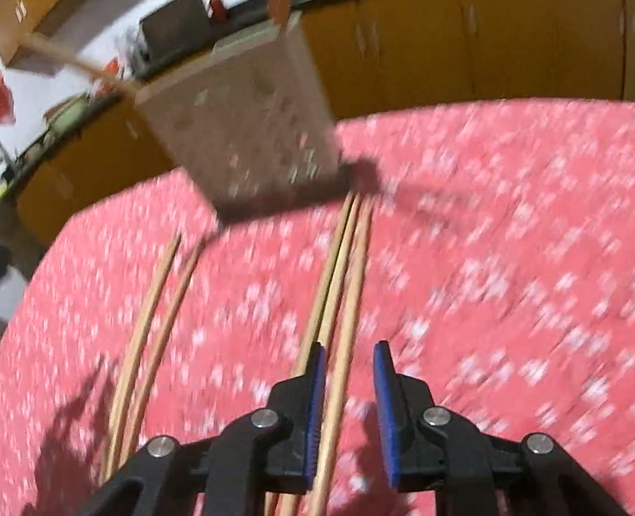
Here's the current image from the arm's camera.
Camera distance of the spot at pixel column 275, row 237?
273 millimetres.
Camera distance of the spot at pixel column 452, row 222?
222 millimetres.
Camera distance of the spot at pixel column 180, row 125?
235 millimetres.
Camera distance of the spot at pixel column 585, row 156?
221 millimetres.
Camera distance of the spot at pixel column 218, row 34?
1115 millimetres.
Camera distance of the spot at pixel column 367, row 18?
1037 millimetres.
